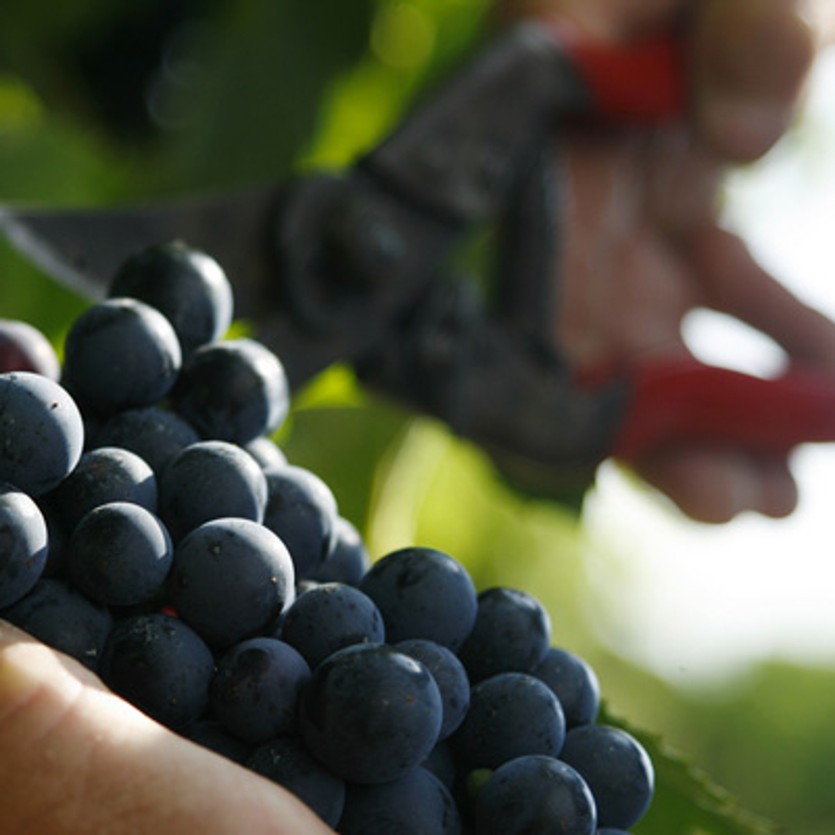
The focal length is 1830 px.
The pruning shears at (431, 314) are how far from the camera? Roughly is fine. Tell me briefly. About 14 inches from the camera.
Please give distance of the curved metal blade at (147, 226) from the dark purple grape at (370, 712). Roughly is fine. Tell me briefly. Just about 5 inches.
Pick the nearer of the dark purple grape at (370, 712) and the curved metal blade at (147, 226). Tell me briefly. The dark purple grape.
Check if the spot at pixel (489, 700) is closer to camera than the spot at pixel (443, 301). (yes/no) Yes.
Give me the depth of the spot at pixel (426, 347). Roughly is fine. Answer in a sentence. I'd say 13 inches.
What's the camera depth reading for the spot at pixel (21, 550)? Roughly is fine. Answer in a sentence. It's about 8 inches away.
